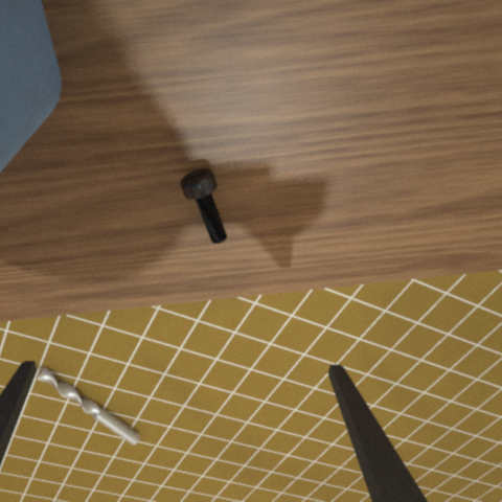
**Question:** In this picture, how far from the camera is the drill bit?
**Answer:** 19.8 centimetres

**Question:** How far should the hand move laterally to line up with the bolt?
**Answer:** right by 0.6 centimetres

**Question:** distance left right from fingers to the drill bit?
**Answer:** left by 4.5 centimetres

**Question:** Please find the distance between pixel x=49, y=48 and the gripper's fingertips.
**Answer:** 9.9 centimetres

**Question:** How far does the bolt lie from the point of view of this shot?
**Answer:** 13.2 centimetres

**Question:** Under 8 centimetres from my fingertips to pixel x=421, y=464?
**Answer:** no

